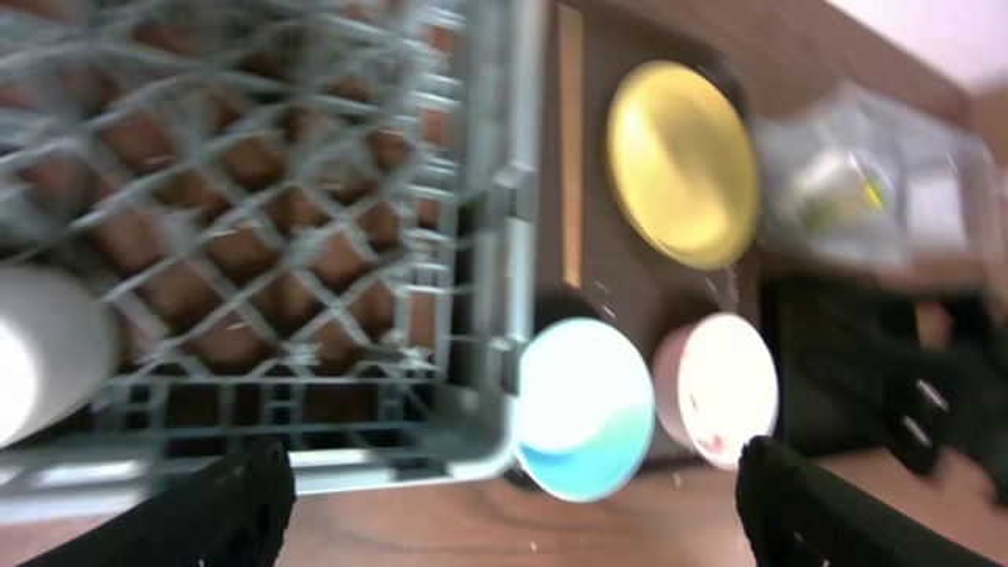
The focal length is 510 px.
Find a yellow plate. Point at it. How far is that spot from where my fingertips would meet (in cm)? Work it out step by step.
Where the fingertips would meet: at (502, 465), depth ≈ 9.5 cm
Yellow plate: at (678, 144), depth ≈ 48.4 cm
Forward = object depth − fingertip depth = 48.4 − 9.5 = 38.9 cm
Right of the fingertips ≈ 16.2 cm
Down from the fingertips ≈ -16.6 cm
Total distance = √(forward² + right² + down²) = √(38.9² + 16.2² + (-16.6)²) = 45.3 cm
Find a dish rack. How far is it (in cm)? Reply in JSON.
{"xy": [271, 150], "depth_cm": 30.8}
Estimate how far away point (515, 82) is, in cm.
29.2
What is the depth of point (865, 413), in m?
0.25
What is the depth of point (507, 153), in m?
0.29
